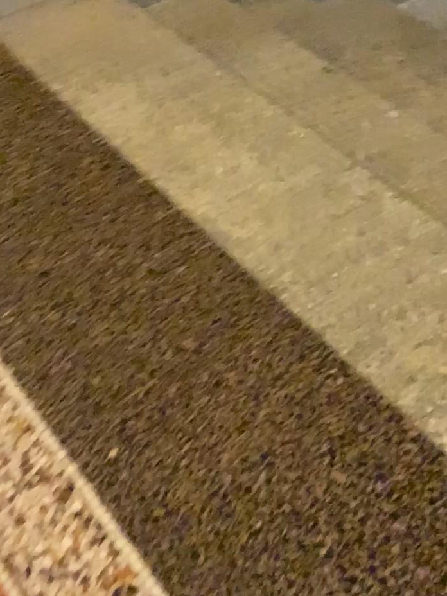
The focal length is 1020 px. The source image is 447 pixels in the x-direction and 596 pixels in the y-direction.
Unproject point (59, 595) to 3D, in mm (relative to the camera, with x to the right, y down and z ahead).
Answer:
(-231, 418, 1513)

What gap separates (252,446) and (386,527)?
0.26 m

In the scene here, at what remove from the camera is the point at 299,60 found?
8.89ft

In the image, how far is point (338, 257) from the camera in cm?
192

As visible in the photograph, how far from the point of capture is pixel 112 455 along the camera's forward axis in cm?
167

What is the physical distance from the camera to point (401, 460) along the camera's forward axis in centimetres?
159

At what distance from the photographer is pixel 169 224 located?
2.04m

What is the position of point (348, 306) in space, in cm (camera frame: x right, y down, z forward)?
(22, 1, 183)

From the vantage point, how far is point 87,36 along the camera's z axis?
2.61 metres

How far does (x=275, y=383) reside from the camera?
1.73 meters

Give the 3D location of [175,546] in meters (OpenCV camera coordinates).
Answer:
(-0.07, 0.36, 1.54)

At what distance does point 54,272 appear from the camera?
6.54 feet

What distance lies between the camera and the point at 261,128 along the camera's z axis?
2.21m
